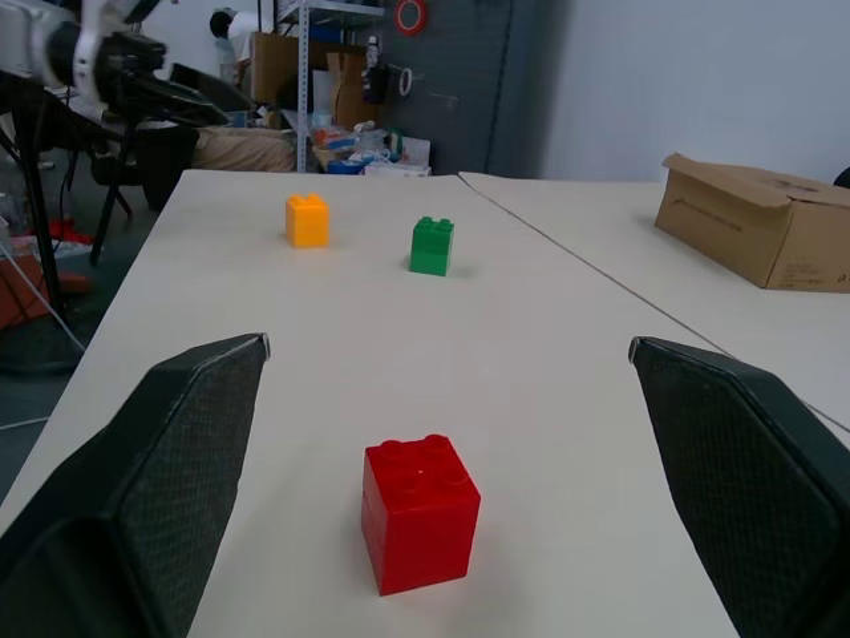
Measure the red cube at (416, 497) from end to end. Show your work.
Actual size ≈ 4.8 cm
Edge pixels: (404, 442), (437, 582)
Size in pixels = √((437 − 404)² + (582 − 442)²) = 144 px
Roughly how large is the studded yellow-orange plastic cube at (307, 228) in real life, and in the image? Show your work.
Actual size ≈ 4.4 cm
Edge pixels: (307, 197), (307, 247)
Size in pixels = 247 − 197 = 50 px
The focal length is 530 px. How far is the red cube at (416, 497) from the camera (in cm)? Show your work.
Depth = focal length × actual size ÷ size in pixels = 530 × 4.8 ÷ 144 = 17.7 cm
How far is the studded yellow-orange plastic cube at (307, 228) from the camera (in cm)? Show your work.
Depth = focal length × actual size ÷ size in pixels = 530 × 4.4 ÷ 50 = 46.6 cm
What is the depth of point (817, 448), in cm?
6.1
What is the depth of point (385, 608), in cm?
16.8
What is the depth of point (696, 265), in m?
0.526
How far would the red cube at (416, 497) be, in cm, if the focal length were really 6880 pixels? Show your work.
Depth = focal length × actual size ÷ size in pixels = 6880 × 4.8 ÷ 144 = 229.3 cm
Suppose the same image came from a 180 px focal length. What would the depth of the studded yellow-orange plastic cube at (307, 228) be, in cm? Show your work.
Depth = focal length × actual size ÷ size in pixels = 180 × 4.4 ÷ 50 = 15.8 cm
